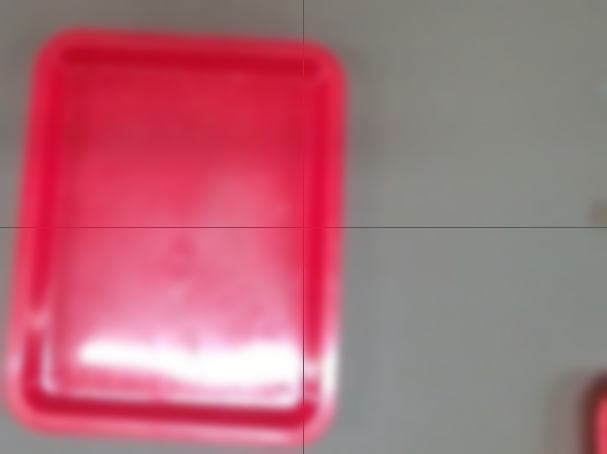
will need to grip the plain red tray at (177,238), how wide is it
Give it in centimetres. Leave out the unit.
26.3
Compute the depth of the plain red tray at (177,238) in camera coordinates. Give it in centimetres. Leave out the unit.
60.4
